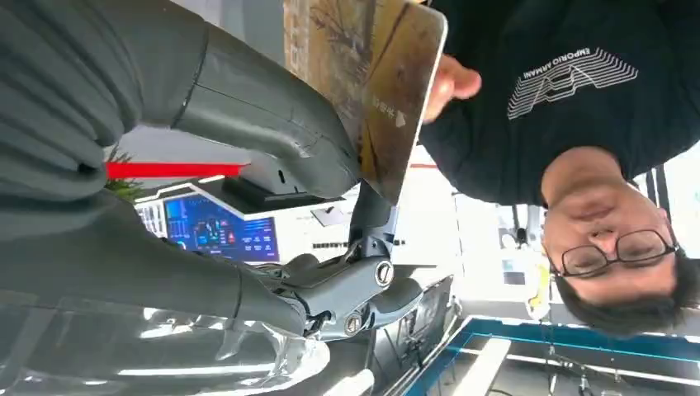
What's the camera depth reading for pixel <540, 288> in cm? About 162 cm from the camera.
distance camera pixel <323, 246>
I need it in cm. About 653 cm from the camera.
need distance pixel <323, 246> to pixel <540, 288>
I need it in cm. Best guess: 511 cm.
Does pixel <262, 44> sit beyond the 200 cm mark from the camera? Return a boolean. False
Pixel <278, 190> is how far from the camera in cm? Looks like 122 cm.
